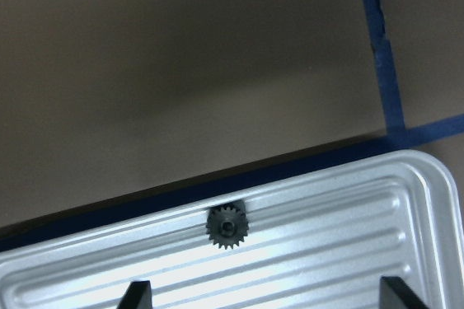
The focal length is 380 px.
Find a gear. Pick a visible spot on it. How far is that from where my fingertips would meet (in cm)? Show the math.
Where the fingertips would meet: pixel (263, 288), depth: about 16.0 cm
Gear: pixel (227, 225), depth: about 19.1 cm
Forward = object depth - fingertip depth = 19.1 - 16.0 = 3.1 cm
Right of the fingertips: about -1.6 cm
Down from the fingertips: about -2.0 cm
Distance = sqrt(forward^2 + right^2 + down^2) = sqrt(3.1^2 + (-1.6)^2 + (-2.0)^2) = 4.0 cm
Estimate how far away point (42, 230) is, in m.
0.199
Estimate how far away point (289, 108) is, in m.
0.196
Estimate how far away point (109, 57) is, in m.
0.188
